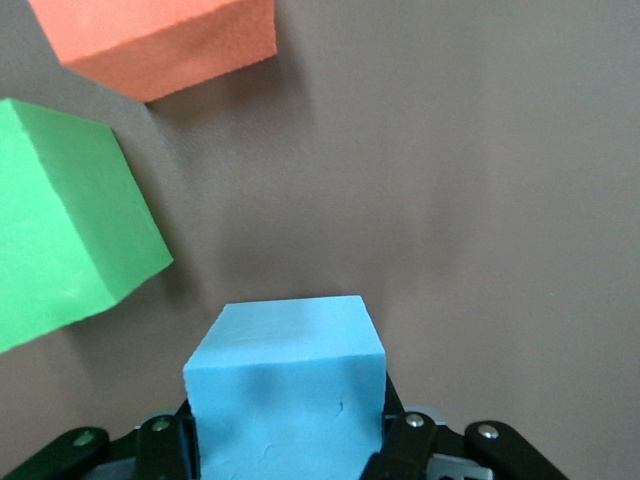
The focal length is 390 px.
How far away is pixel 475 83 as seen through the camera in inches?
6.56

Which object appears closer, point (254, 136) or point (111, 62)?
point (111, 62)

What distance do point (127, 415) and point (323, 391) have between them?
11.6 centimetres

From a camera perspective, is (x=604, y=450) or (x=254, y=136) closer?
(x=254, y=136)

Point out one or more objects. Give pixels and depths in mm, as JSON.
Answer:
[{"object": "orange block", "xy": [165, 41], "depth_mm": 109}, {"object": "green block", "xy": [70, 241], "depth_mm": 107}, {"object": "light blue block", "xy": [285, 384], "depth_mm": 113}]

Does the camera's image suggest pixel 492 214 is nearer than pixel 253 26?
No

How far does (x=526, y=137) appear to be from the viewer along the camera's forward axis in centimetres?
17.3

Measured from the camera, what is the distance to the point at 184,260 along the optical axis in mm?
170

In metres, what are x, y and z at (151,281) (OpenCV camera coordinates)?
(-0.075, 0.018, 0.170)

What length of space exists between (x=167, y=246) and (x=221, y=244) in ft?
0.08

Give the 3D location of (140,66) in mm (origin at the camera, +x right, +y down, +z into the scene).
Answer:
(-57, -55, 120)

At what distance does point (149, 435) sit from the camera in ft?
0.35

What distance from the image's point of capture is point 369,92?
0.16 m

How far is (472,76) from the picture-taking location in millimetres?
166

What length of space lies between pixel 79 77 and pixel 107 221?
71mm

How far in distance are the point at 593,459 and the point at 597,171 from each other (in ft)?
0.51

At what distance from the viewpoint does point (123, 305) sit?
17.0 cm

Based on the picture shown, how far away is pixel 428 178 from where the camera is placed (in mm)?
172
